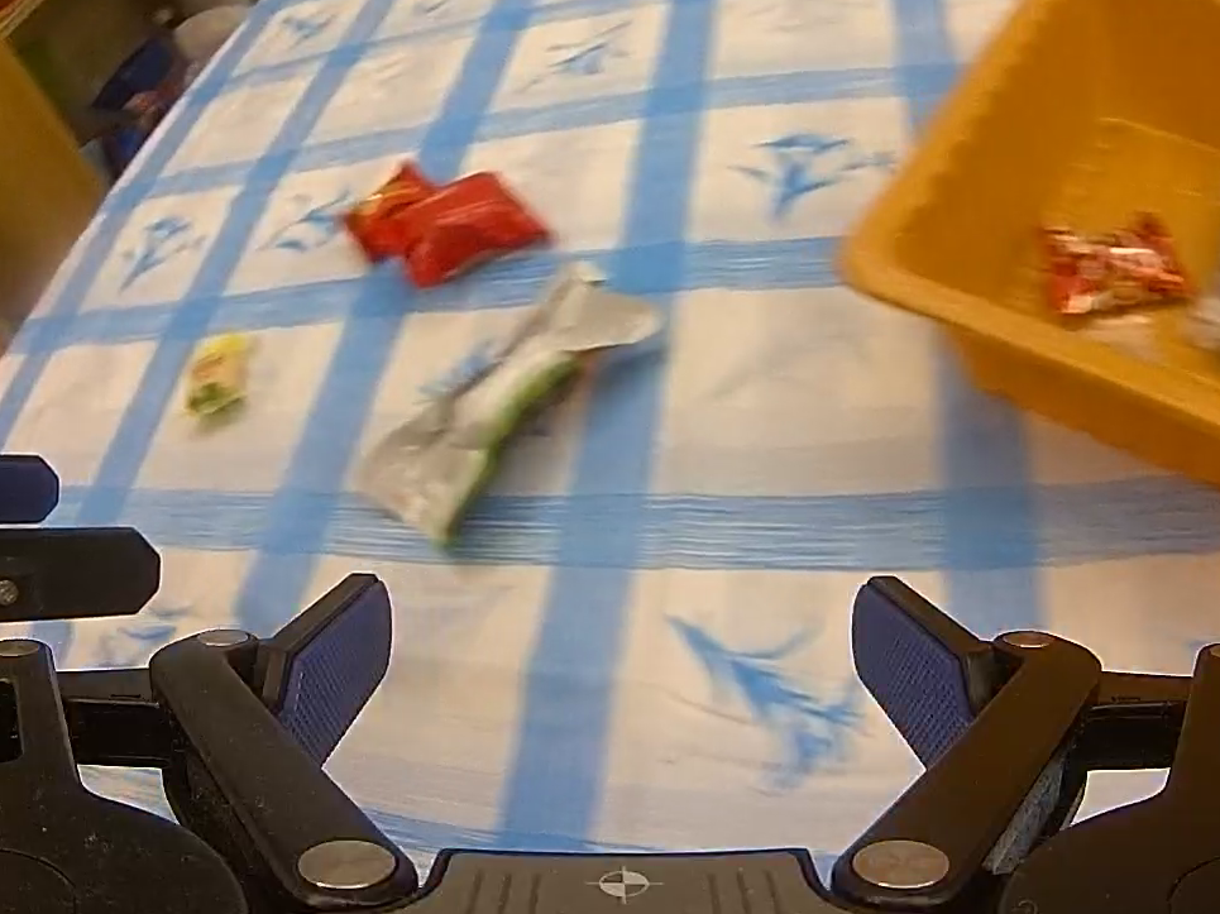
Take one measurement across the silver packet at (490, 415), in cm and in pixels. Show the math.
True size ≈ 11.2 cm
Endpoints: (392, 514), (616, 290)
Size in pixels = √((616 - 392)² + (514 - 290)²) = 317 px
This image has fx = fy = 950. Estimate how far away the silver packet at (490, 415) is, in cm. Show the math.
Distance = focal length · true size / size in pixels = 950 · 11.2 / 317 = 33.6 cm
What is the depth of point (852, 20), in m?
0.448
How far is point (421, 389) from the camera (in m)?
0.363
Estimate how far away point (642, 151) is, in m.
0.420
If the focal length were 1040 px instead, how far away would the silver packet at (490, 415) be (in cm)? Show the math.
Distance = focal length · true size / size in pixels = 1040 · 11.2 / 317 = 36.7 cm
